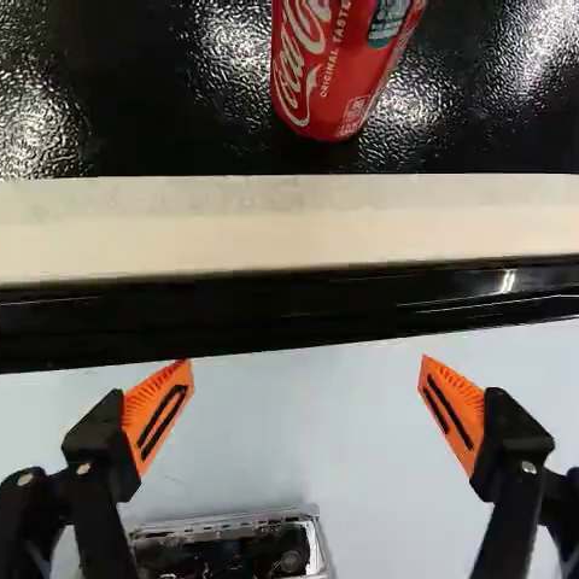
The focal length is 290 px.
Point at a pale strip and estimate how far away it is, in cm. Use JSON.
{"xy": [106, 228], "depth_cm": 14.1}
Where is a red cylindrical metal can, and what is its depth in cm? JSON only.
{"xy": [337, 48], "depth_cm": 10.7}
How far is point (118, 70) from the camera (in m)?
0.15
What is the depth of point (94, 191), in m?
0.14
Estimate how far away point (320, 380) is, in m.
0.94
